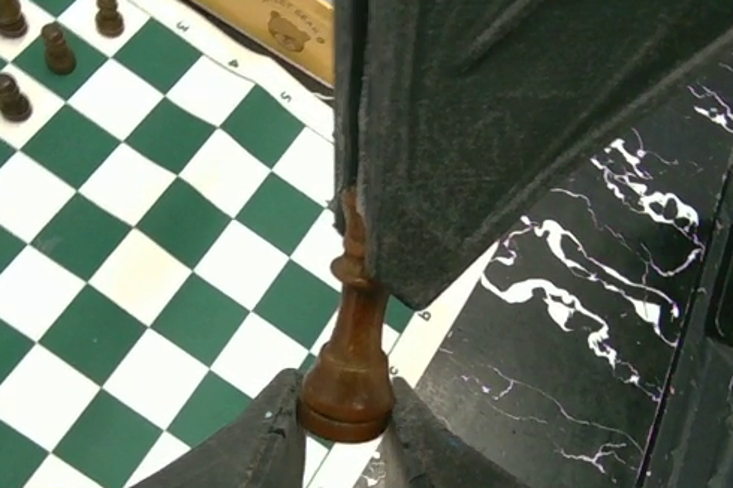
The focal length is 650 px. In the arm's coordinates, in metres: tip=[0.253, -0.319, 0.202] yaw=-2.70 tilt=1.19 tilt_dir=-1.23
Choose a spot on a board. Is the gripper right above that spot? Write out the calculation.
Board: pixel (66, 333)
Going straight down, the gripper lands at: (341, 387)
Error right in the image ≈ -0.093 m
Error up in the image ≈ 0.055 m
Image right, in the arm's axes = (cos(yaw), sin(yaw)) = (cos(-2.70), sin(-2.70)) = (-0.904, -0.427)
Image up, in the arm's axes = (-sin(yaw), cos(yaw)) = (0.427, -0.904)
Move = error right * image right + error up * image up = -0.093 * (-0.904, -0.427) + 0.055 * (0.427, -0.904) = (0.108, -0.010) m
Goal = tip + move = (0.253, -0.319) + (0.108, -0.010) = (0.361, -0.329) m
Distance to move = sqrt(0.108^2 + (-0.010)^2) = 0.108 m
Lined up (within 0.02 m)? 0.108 >= 0.02, so no
